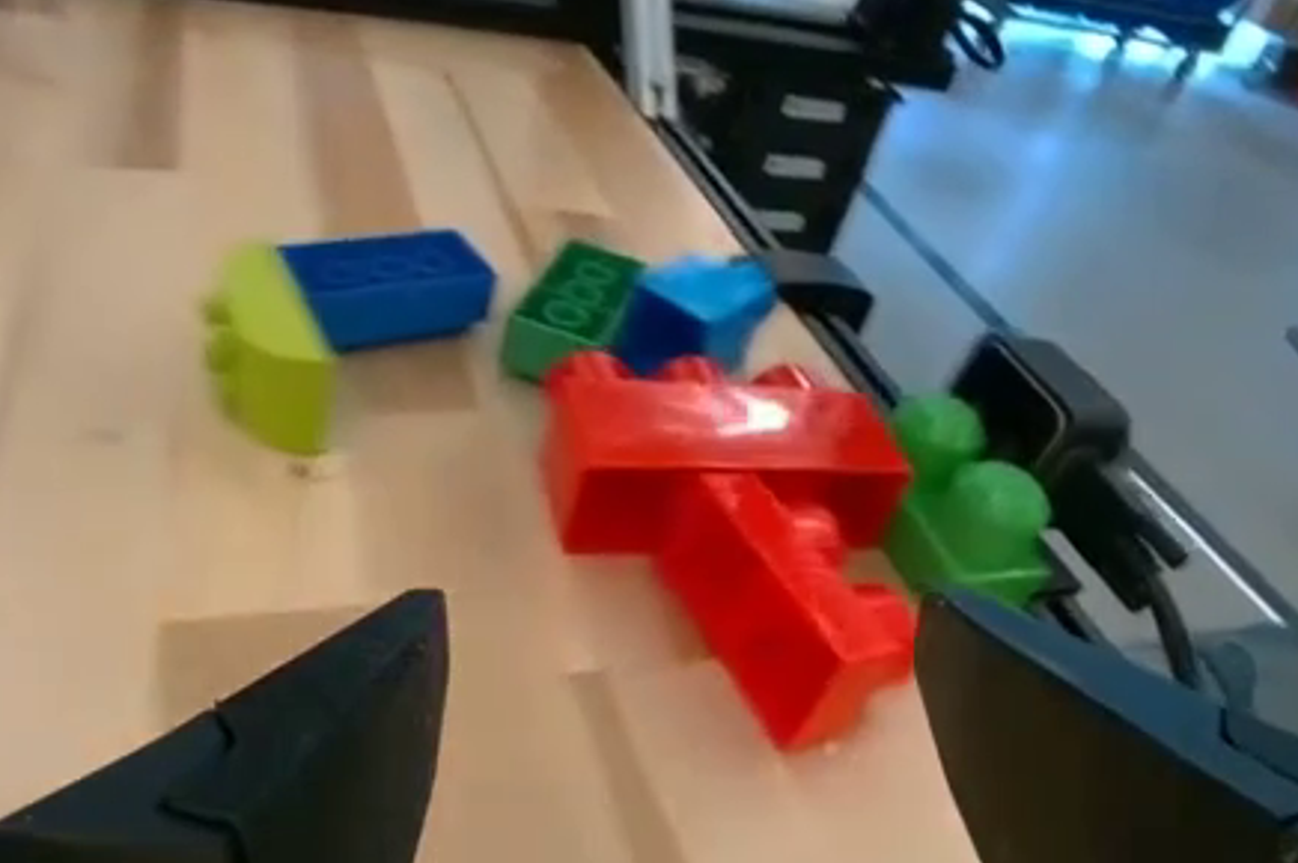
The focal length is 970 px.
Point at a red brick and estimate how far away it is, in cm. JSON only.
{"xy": [724, 498], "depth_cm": 24.0}
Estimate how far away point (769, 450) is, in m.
0.263
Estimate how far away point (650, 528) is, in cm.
26.1
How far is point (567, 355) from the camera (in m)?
0.305
